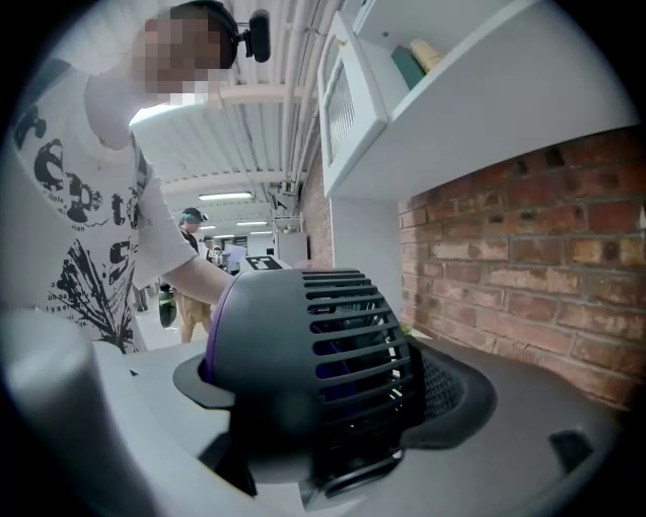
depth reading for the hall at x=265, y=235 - 4.00m
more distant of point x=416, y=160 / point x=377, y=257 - Point x=377, y=257
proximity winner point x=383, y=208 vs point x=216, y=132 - Point x=383, y=208
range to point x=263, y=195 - 3.77m
